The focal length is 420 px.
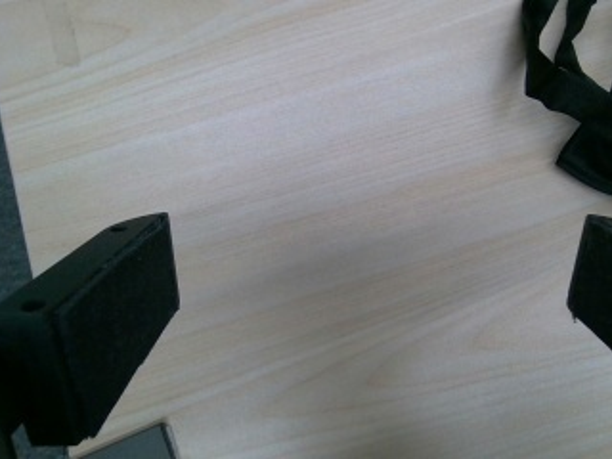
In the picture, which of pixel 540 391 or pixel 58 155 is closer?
pixel 540 391

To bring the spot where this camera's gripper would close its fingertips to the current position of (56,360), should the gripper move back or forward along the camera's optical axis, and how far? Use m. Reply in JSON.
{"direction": "back", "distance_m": 0.048}

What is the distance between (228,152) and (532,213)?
0.12 m

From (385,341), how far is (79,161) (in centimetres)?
14.2

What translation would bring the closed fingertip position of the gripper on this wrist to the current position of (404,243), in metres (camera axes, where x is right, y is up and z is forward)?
(0.019, -0.004, 0.051)

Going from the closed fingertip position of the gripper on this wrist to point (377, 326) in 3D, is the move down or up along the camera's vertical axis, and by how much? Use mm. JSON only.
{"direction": "down", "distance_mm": 35}

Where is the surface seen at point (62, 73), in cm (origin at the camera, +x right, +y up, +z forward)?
(-10.1, 6.5, 18.2)

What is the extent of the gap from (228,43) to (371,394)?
155mm

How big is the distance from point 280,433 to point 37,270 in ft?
0.37

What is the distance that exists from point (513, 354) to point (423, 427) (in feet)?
0.14

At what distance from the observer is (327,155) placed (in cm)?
16.9

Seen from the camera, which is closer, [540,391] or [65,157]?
[540,391]

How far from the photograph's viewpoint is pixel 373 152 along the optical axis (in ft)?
0.55

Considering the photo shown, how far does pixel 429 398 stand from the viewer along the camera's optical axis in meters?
0.15

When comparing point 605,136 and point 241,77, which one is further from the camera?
point 241,77

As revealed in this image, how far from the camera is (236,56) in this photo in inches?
7.00

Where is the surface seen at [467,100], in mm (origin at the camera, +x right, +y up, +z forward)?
(68, 54, 167)

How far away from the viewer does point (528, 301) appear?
15.4 centimetres

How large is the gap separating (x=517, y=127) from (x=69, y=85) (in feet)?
0.61

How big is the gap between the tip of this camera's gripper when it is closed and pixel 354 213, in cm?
5.5

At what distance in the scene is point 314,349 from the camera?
0.16 m

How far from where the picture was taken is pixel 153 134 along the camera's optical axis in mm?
176

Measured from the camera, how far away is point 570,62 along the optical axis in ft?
0.53

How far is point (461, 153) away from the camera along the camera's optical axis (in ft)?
0.54

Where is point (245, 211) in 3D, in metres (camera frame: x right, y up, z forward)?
(-0.023, 0.007, 0.168)
